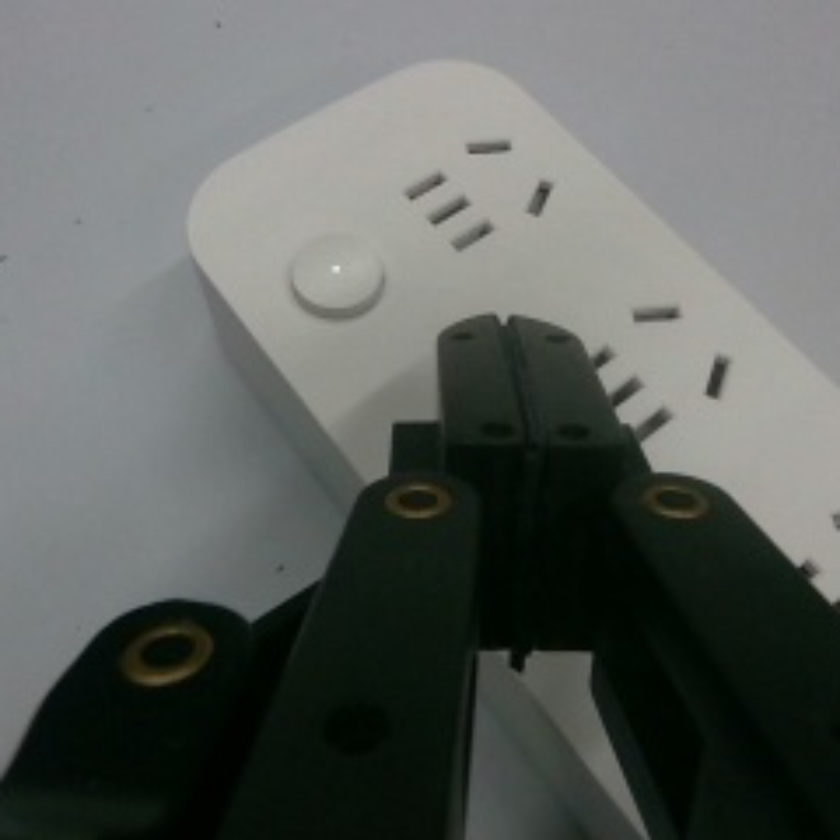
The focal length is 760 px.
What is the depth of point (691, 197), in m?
0.173
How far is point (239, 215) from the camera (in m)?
0.126
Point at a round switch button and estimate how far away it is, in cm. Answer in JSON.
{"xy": [337, 278], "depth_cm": 11.9}
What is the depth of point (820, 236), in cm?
17.0
